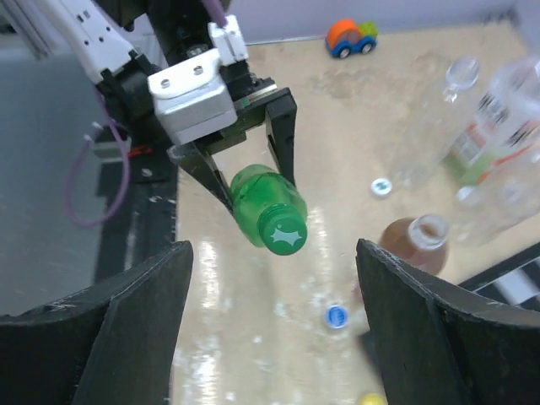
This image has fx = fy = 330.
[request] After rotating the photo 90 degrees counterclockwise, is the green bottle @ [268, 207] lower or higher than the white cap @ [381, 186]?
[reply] lower
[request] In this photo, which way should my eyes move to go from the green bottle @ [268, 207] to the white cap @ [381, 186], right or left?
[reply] right
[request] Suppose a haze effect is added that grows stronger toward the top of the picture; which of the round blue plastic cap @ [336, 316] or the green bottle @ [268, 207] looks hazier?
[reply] the green bottle
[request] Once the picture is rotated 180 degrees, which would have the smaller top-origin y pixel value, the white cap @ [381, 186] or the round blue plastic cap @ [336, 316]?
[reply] the round blue plastic cap
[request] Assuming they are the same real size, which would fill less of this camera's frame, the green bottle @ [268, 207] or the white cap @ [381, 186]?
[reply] the white cap
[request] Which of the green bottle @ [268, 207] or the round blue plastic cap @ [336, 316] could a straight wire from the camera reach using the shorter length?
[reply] the green bottle
